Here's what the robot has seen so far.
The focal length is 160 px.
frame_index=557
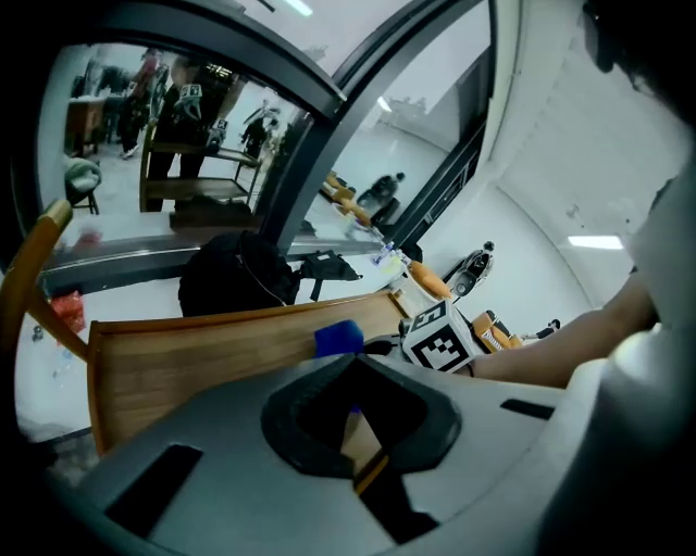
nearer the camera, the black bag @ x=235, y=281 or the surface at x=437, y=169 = The black bag @ x=235, y=281
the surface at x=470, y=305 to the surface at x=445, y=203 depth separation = 2.9 feet
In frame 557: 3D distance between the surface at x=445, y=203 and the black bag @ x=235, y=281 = 9.2 feet
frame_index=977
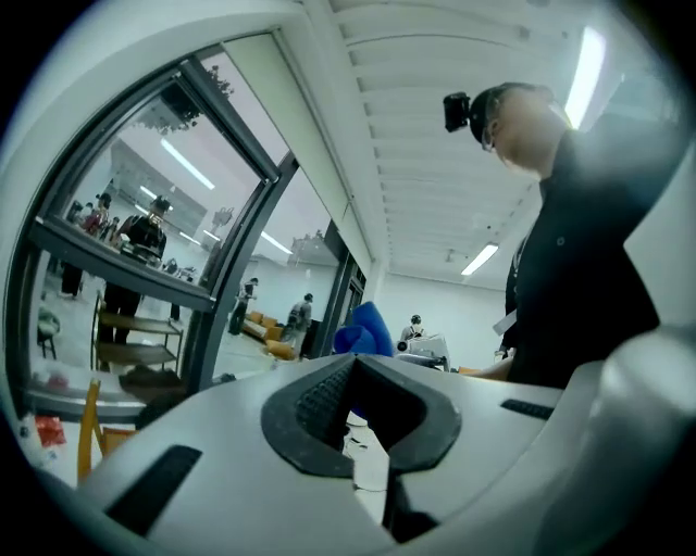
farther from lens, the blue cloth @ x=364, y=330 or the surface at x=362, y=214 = The surface at x=362, y=214
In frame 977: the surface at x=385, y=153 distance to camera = 5.1 feet
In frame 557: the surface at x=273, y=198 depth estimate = 1.9 feet
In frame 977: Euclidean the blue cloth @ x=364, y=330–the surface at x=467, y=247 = 10.5 feet
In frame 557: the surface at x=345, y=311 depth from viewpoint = 1.2 feet
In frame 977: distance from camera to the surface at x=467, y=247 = 8.4 feet
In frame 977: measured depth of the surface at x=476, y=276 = 10.9 feet
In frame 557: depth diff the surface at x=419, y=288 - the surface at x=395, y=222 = -0.9 feet
